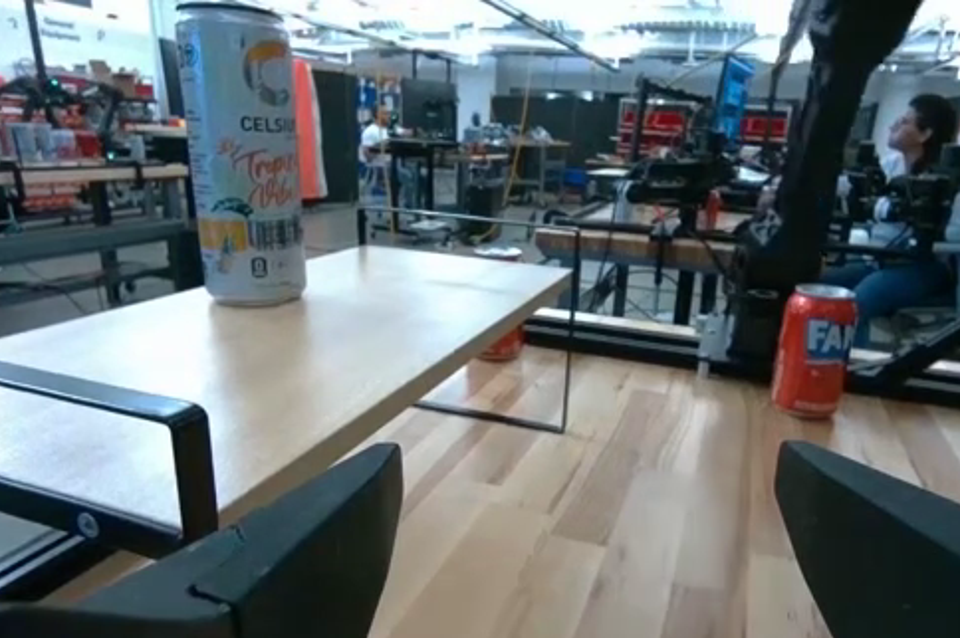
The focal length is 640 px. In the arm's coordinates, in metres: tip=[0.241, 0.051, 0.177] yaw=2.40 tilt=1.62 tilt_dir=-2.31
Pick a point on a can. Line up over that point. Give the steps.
Can: at (246, 147)
Spot straight below the gripper: below the picture
Error right in the picture ~ -0.167 m
Error up in the picture ~ 0.252 m
Picture right, in the arm's axes = (cos(yaw), sin(yaw)) = (cos(2.40), sin(2.40)) = (-0.737, 0.675)
Picture up, in the arm's axes = (-sin(yaw), cos(yaw)) = (-0.675, -0.737)
Move = error right * picture right + error up * picture up = -0.167 * (-0.737, 0.675) + 0.252 * (-0.675, -0.737) = (-0.047, -0.298) m
Target = tip + move = (0.241, 0.051) + (-0.047, -0.298) = (0.194, -0.247) m
Distance to move = sqrt((-0.047)**2 + (-0.298)**2) = 0.302 m
Lined up before the move (within 0.02 m)? 0.302 >= 0.02, so no
